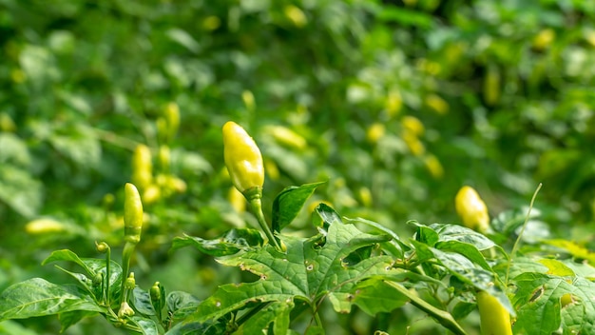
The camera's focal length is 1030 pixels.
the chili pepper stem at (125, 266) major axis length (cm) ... 2.5
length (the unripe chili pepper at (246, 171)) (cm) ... 5.9
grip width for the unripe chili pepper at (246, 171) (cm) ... 1.5
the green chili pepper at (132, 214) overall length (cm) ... 2.5
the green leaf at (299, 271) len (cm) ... 8.0
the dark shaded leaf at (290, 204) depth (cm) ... 43.0
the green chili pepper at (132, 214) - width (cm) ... 0.8
